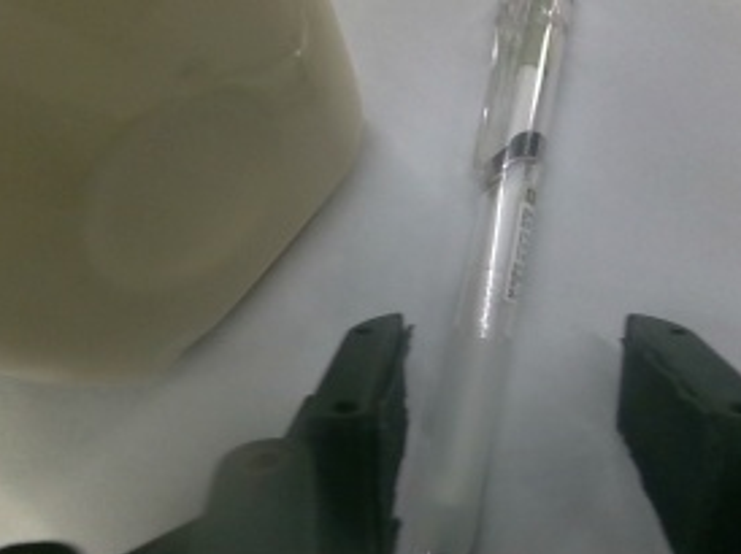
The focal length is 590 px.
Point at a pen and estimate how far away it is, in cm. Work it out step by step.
Pixel: (507, 241)
Edge pixels: (459, 312), (512, 321)
Apparent size = sqrt((512 - 459)**2 + (321 - 312)**2) = 54 px
Actual size ~ 1.1 cm
Distance = focal length * actual size / apparent size = 590 * 1.1 / 54 = 12.0 cm
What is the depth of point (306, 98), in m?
0.09
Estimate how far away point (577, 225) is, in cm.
12.2
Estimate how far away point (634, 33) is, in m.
0.13
